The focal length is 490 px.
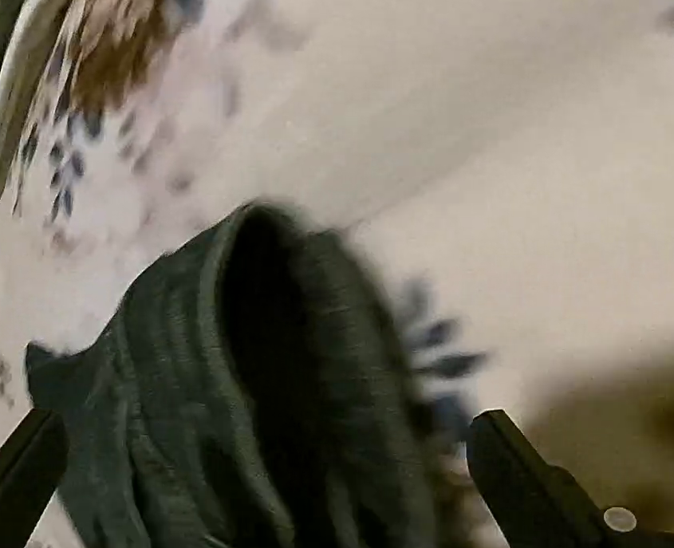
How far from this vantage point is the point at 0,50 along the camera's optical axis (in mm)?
358

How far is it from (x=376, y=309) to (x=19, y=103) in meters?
0.429

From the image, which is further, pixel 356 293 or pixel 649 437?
pixel 356 293

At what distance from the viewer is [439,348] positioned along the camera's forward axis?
187 millimetres

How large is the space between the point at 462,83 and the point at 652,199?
78 mm

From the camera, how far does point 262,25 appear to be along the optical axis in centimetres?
20.6

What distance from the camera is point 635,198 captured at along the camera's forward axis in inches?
5.54

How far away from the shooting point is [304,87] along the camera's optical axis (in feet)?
0.650

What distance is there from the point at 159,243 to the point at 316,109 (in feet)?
0.407

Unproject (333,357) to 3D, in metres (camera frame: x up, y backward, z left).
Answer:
(-0.033, -0.195, 0.001)

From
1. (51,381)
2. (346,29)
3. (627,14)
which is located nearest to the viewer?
(627,14)

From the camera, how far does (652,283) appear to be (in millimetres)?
140

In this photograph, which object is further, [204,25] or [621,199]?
[204,25]

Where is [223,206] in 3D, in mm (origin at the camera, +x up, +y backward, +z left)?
(32, -232, 54)

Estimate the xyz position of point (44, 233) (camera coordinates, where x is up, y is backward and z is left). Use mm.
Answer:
(35, -375, 252)

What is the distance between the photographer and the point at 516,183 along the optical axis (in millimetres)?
164

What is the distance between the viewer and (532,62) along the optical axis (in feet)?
0.492

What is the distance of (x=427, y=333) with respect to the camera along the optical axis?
19.0 cm

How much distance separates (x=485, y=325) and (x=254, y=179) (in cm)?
11.8

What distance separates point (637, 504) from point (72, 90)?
0.437 meters

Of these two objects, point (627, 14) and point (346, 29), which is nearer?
point (627, 14)

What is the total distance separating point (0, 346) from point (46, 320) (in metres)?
0.188

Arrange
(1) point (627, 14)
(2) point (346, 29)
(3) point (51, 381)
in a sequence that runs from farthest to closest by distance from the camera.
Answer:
(3) point (51, 381) > (2) point (346, 29) > (1) point (627, 14)
